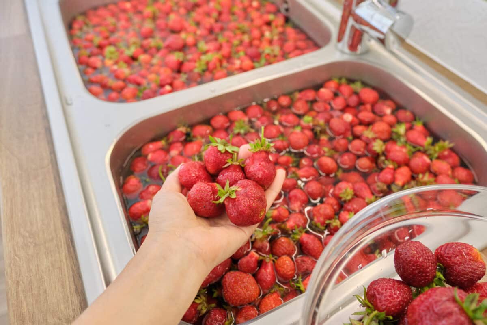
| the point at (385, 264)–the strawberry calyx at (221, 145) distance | 14 cm |
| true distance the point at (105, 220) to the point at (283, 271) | 14 cm |
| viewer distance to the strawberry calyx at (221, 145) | 32 cm |
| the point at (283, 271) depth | 33 cm |
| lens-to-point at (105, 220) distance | 34 cm |
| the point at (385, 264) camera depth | 30 cm |
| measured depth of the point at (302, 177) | 39 cm |
